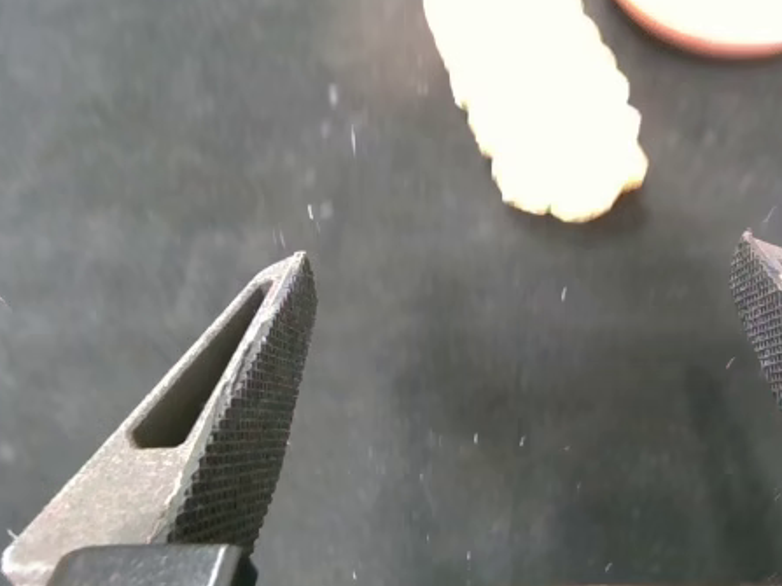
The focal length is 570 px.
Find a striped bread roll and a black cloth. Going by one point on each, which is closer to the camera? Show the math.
Striped bread roll: at (534, 90), depth ~ 22.0 cm
Black cloth: at (453, 443), depth ~ 19.8 cm
Comparison: 19.8 < 22.0
Closer: black cloth
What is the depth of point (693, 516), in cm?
18.7
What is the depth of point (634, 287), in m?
0.22
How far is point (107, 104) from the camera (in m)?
0.26
